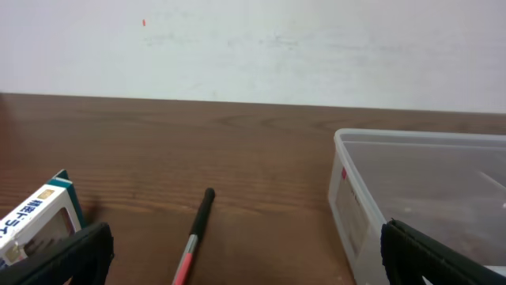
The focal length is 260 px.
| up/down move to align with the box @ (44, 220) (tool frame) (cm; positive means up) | -8 |
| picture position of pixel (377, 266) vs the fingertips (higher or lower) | lower |
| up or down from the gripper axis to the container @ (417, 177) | down |
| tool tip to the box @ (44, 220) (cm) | 22 |
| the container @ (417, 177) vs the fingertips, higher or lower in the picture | higher |
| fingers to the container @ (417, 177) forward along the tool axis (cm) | 23 |
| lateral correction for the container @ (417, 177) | right |
